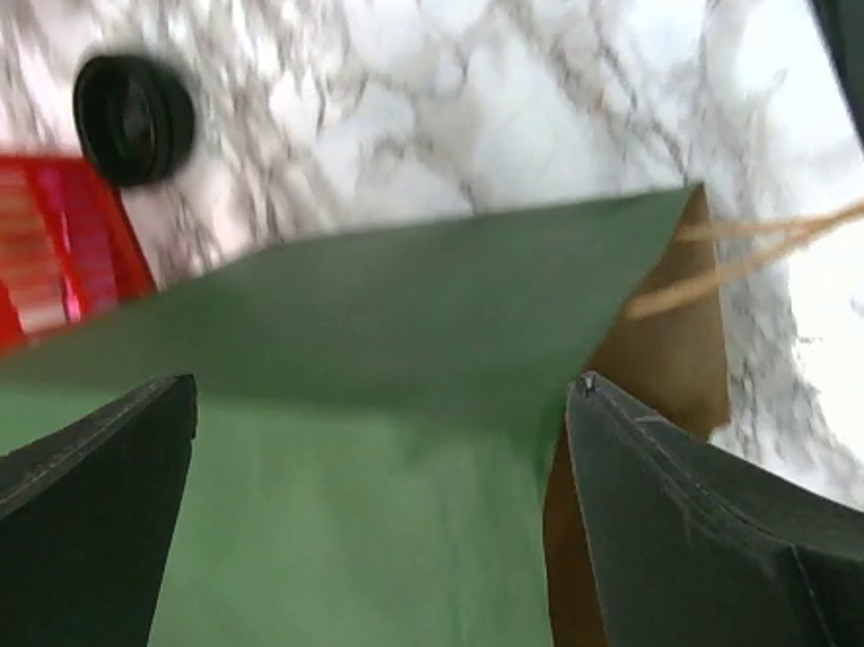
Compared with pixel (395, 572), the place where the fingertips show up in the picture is higher.
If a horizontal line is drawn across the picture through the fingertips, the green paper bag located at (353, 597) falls below it.
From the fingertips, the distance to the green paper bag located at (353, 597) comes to 7 centimeters.
